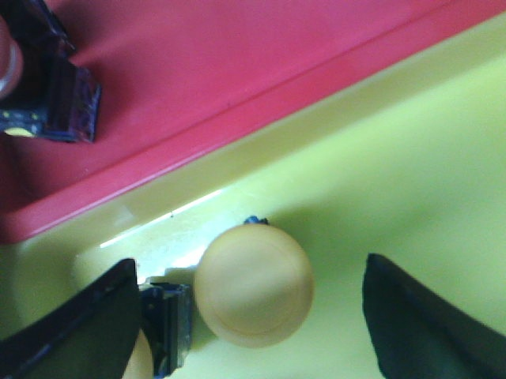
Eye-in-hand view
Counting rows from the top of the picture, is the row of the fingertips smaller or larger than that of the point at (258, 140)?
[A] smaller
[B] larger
B
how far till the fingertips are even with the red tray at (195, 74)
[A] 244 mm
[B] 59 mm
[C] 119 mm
C
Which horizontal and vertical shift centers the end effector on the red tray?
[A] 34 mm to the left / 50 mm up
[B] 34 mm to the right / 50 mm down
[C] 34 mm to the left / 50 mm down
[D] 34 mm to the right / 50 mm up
A
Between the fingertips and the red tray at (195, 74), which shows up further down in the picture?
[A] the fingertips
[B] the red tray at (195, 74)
A
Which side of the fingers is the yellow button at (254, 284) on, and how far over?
2 mm to the left
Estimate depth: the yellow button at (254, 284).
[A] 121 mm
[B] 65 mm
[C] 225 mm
A
